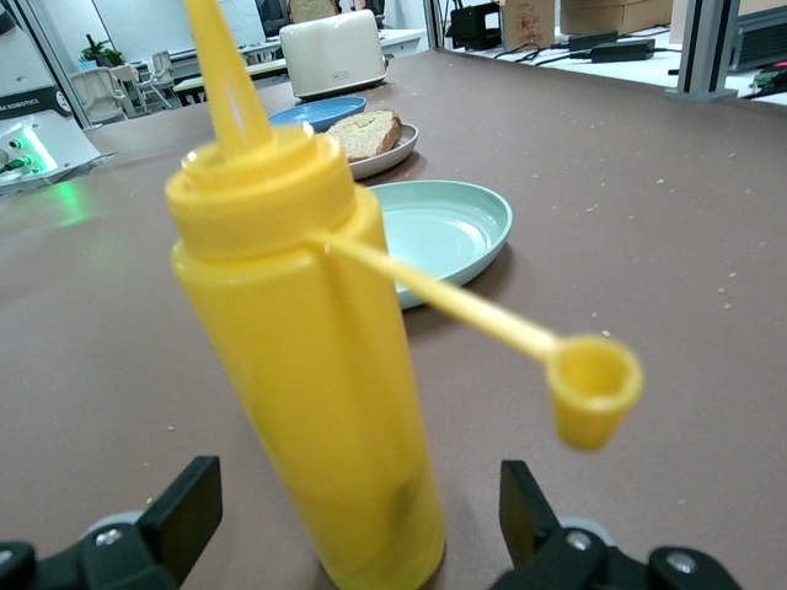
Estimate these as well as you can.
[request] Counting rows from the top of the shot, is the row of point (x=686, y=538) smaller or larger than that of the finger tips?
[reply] larger
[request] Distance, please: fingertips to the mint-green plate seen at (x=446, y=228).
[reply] 10.2 in
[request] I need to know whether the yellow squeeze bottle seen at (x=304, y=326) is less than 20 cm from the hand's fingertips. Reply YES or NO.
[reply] YES
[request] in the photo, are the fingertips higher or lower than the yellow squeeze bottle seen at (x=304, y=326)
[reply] lower
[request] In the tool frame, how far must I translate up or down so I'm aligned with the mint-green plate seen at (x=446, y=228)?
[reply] 3.5 in up
